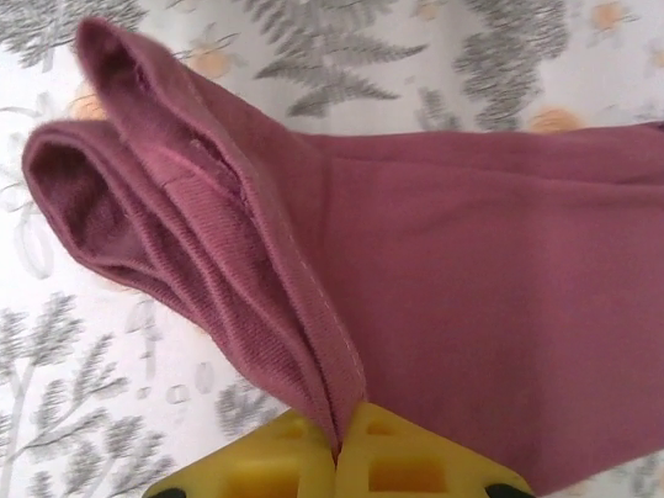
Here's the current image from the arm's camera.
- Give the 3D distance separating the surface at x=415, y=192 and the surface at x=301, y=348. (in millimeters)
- 132 mm.
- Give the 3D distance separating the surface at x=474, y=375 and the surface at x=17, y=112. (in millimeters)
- 203 mm.
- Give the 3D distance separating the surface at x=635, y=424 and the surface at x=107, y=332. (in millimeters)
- 245 mm.
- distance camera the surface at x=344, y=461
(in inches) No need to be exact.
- 3 in.
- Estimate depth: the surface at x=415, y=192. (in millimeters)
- 202 mm.
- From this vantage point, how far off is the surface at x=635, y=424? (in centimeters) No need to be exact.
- 24 cm.
